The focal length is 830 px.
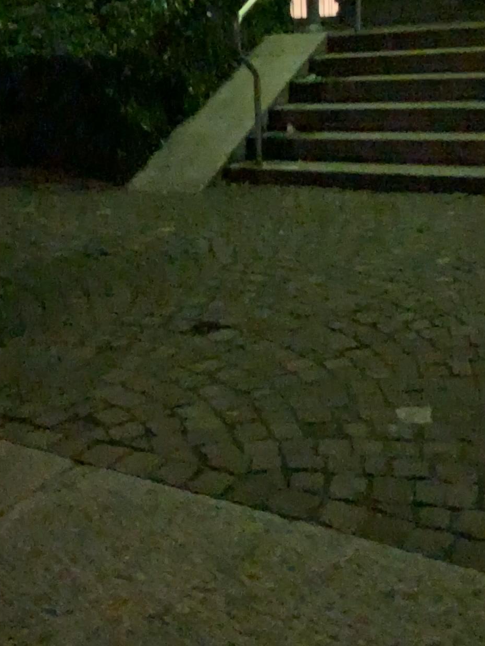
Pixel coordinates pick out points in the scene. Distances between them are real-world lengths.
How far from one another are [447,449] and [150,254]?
2.13 meters

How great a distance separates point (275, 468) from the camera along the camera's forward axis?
1.87 meters

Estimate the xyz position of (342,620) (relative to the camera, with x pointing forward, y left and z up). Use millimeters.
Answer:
(1356, -166, -497)

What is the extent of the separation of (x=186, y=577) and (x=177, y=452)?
1.62 feet

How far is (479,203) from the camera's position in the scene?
14.5 ft

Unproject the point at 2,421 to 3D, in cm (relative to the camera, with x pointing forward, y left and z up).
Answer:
(219, 63, -26)

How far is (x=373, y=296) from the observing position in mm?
2979

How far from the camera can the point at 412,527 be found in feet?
5.31

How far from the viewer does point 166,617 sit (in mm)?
1395

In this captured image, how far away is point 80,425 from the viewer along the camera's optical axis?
7.02ft

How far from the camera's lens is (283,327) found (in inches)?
108

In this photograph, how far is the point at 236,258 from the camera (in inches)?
142

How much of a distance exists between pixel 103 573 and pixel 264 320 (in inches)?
56.1

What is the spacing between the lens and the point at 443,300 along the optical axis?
289cm

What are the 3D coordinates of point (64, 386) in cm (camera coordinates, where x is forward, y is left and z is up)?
(239, 51, -18)
